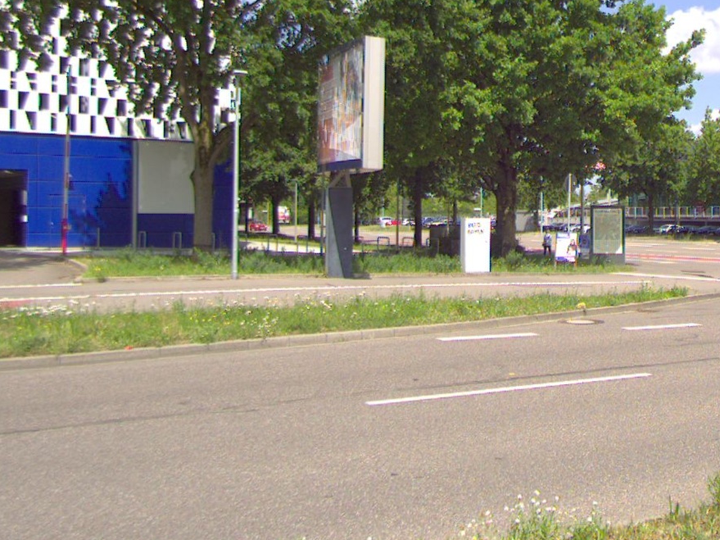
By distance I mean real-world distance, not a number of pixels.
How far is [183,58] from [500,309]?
1728cm

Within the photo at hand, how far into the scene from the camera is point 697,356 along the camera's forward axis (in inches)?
342

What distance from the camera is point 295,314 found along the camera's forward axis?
1130 centimetres

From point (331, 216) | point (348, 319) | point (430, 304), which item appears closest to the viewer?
point (348, 319)

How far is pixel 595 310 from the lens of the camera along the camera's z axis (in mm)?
13574

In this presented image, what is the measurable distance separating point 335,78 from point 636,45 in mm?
17502

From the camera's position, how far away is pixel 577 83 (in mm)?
25949

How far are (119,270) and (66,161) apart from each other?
19.4 metres

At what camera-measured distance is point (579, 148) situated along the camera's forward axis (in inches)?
1145

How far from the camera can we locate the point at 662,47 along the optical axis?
102 ft

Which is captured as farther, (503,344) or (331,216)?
(331,216)

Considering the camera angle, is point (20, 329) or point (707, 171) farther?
point (707, 171)

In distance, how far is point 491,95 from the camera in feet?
83.5

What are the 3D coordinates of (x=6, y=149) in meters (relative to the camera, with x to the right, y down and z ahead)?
(-13.90, -4.78, 35.88)

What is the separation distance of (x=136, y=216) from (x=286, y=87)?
56.2ft

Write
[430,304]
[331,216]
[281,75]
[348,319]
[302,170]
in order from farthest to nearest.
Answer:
1. [302,170]
2. [281,75]
3. [331,216]
4. [430,304]
5. [348,319]

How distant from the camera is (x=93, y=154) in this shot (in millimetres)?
37054

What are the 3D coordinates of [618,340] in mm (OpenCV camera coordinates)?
(3241, 877, 9854)

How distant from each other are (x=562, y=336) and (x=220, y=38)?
1519 centimetres

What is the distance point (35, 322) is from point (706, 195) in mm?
71852

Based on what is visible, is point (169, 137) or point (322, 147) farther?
point (169, 137)

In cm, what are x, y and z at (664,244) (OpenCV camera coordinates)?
(1912, -139, 4849)

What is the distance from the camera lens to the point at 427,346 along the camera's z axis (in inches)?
384
